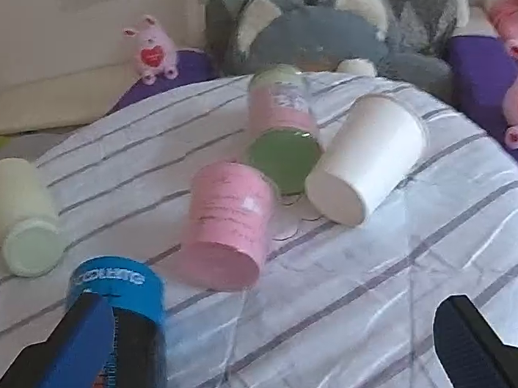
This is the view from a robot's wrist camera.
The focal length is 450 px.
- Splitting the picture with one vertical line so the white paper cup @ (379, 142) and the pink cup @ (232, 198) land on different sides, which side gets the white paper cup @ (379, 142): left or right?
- Right.
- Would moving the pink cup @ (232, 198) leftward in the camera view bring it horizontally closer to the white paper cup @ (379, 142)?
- No.
